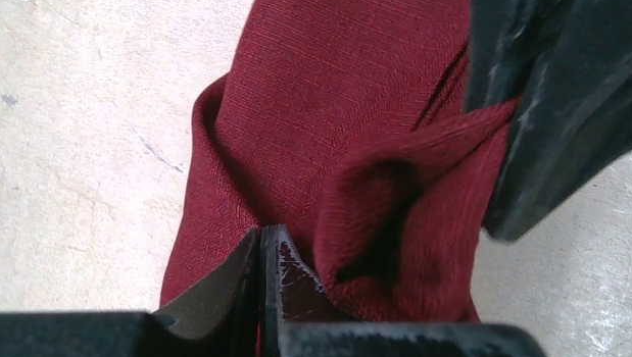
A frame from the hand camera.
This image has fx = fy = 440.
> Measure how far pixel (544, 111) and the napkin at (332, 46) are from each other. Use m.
0.098
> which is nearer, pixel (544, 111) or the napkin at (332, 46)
pixel (544, 111)
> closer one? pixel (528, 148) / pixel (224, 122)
pixel (528, 148)
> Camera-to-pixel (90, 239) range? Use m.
0.207
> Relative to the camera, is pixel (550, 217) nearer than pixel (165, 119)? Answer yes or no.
yes
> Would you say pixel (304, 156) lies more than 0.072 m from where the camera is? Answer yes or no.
yes
